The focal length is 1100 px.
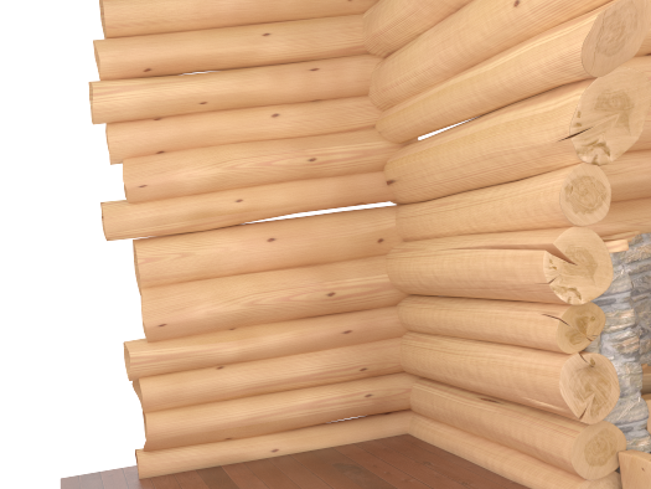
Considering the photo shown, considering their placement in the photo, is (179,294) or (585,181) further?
(179,294)

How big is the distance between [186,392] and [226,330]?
0.62 m

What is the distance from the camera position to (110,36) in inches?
355

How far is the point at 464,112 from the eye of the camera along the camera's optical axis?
25.3ft

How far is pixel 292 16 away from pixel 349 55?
587mm

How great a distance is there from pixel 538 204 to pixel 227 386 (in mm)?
3521

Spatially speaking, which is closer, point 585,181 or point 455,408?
point 585,181

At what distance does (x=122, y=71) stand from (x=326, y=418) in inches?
133

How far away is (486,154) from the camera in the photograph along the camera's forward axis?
7.33 m

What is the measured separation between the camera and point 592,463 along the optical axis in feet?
21.5

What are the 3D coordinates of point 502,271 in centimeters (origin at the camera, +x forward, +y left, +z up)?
(701, -112, -17)

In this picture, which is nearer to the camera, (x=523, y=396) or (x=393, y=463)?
(x=523, y=396)

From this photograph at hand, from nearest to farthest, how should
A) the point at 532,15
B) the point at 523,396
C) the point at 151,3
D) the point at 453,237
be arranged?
the point at 532,15
the point at 523,396
the point at 453,237
the point at 151,3

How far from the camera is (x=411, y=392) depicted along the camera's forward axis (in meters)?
9.49

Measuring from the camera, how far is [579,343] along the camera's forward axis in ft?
21.5

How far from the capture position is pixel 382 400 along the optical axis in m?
9.44

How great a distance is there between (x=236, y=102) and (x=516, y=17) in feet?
10.6

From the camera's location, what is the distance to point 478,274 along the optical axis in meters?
7.41

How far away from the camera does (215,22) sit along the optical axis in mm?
9208

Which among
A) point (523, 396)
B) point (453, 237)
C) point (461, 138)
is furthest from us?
point (453, 237)

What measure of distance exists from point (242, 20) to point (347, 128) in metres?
1.28

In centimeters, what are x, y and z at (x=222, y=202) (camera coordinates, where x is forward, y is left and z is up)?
(918, 86, 35)

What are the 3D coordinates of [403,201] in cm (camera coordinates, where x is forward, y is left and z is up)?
(958, -67, 37)
